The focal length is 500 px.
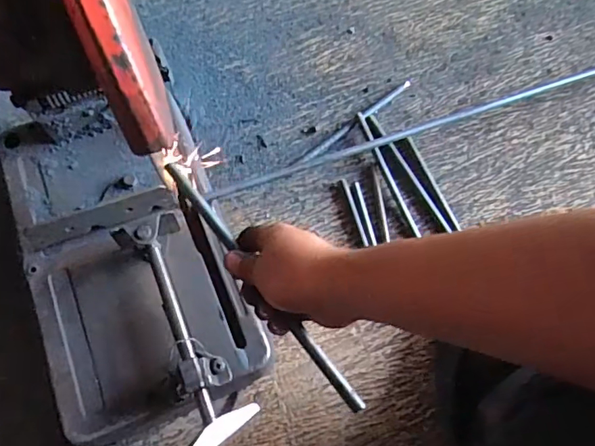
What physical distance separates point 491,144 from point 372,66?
0.237m

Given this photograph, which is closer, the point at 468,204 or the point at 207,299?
the point at 207,299

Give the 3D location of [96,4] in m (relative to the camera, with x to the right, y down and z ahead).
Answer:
(-0.111, -0.121, 0.275)

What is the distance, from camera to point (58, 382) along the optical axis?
22.99 inches

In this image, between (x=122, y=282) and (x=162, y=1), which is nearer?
(x=122, y=282)

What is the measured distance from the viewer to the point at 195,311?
0.619 m

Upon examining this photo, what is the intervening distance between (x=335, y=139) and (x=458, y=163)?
19.9cm

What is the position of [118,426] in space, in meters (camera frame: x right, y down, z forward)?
(-0.206, 0.235, 0.572)

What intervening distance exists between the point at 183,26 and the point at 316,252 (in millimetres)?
667

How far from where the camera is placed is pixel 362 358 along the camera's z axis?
676 millimetres

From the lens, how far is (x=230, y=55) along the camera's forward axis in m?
0.845

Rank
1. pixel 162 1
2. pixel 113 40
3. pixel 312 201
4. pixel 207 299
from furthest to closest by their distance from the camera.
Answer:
pixel 162 1, pixel 312 201, pixel 207 299, pixel 113 40

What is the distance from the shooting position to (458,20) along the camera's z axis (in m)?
0.895

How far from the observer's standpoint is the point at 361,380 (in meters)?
0.665

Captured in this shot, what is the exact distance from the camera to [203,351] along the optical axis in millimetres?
584

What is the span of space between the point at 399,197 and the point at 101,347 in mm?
463

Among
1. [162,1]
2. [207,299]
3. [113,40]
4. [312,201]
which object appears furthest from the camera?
[162,1]

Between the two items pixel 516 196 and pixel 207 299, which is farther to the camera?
pixel 516 196

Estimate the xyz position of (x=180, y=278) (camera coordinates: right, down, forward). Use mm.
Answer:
(-148, 70, 627)

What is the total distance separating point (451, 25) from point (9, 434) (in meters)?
0.927

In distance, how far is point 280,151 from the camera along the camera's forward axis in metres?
0.783

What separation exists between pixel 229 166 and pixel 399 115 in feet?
0.951

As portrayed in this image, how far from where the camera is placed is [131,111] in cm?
30.3
